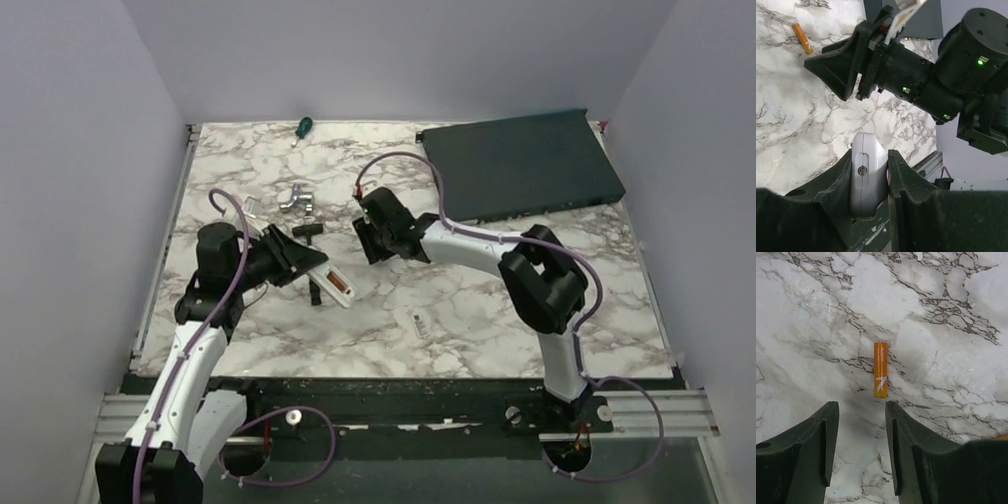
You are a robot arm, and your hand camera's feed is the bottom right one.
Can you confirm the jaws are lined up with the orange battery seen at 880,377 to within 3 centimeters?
yes

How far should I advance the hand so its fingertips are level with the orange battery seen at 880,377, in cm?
2.2 centimeters

